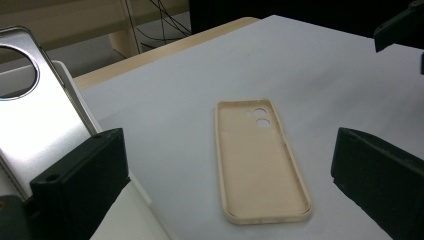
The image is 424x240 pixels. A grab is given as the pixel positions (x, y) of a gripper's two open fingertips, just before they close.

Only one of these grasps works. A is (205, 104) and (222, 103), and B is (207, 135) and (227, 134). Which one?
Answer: B

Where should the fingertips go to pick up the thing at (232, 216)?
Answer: [[208, 144], [226, 143]]

